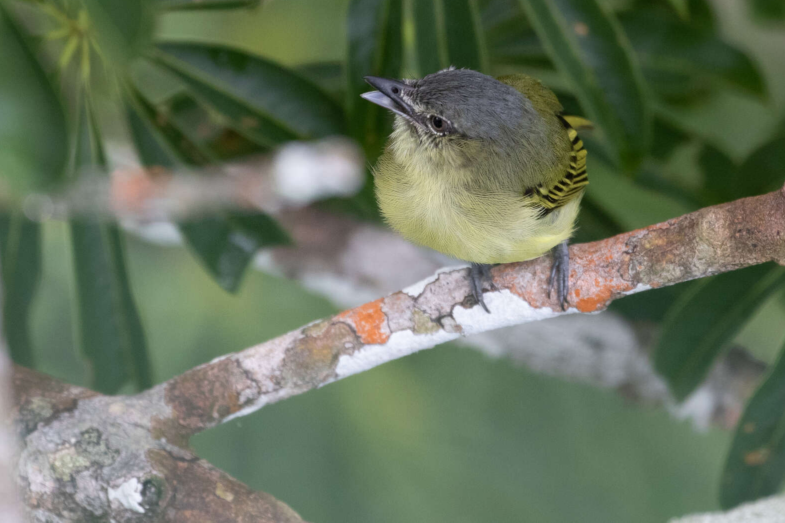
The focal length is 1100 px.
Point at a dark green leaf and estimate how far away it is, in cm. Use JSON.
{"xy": [565, 14], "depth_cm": 29.9}
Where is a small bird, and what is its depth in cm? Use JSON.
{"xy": [481, 170], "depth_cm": 25.6}
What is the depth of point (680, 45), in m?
0.36
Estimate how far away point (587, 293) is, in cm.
24.0
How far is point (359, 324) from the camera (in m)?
0.26
